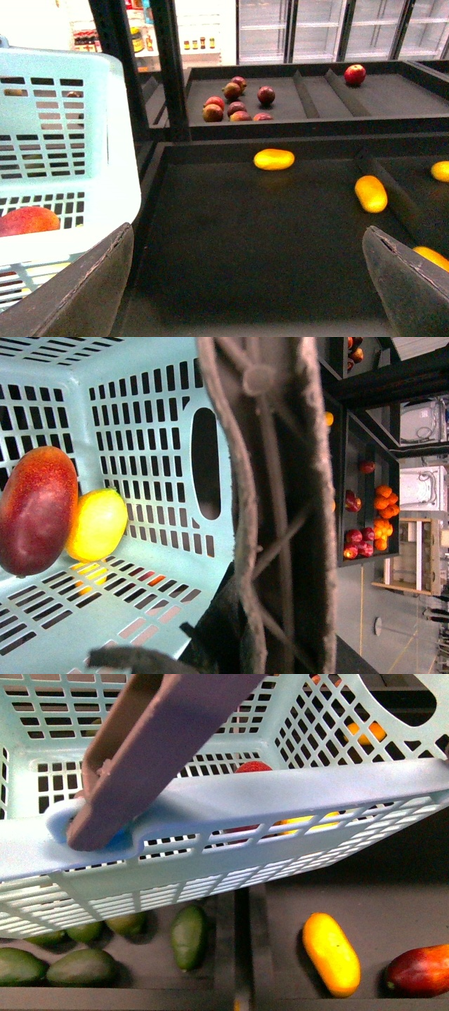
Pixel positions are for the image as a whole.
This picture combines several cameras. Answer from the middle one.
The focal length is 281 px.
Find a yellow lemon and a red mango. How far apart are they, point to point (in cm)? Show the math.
Yellow lemon: at (99, 522), depth ~ 28.8 cm
Red mango: at (35, 509), depth ~ 21.8 cm
Difference across the image ~ 2.4 cm
Depth difference = 28.8 - 21.8 = 7.0 cm
Straight-line distance = sqrt(difference across the image**2 + depth difference**2) = sqrt(2.4**2 + 7.0**2) = 7.4 cm
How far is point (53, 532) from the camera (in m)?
0.234
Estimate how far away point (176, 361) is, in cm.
23.8
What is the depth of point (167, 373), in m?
0.246
